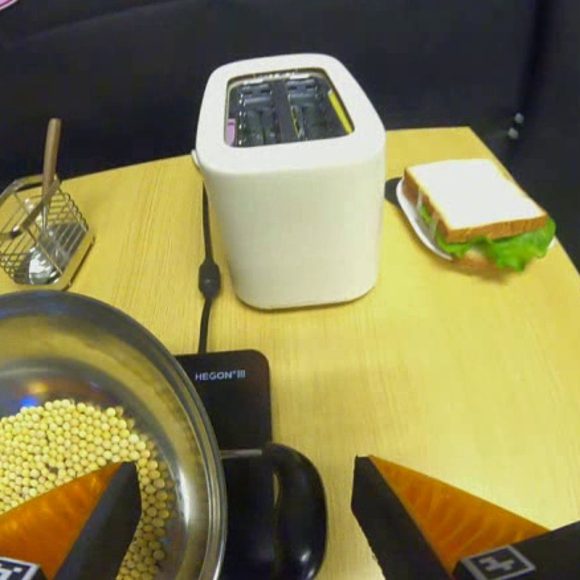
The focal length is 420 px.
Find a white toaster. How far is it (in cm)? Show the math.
Pixel: (293, 183)
Edges: (205, 191), (386, 171)
Apparent span = √((386 - 205)² + (191 - 171)²) = 182 px
Physical span ≈ 11.1 cm
Distance from the camera = focal length · physical span / apparent span = 420 · 11.1 / 182 = 25.6 cm
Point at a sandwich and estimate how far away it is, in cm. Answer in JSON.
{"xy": [480, 217], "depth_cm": 30.2}
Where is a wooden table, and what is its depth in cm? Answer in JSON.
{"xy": [517, 382], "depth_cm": 26.3}
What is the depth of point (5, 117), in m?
0.593
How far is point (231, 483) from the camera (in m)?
0.224
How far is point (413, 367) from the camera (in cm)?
29.5
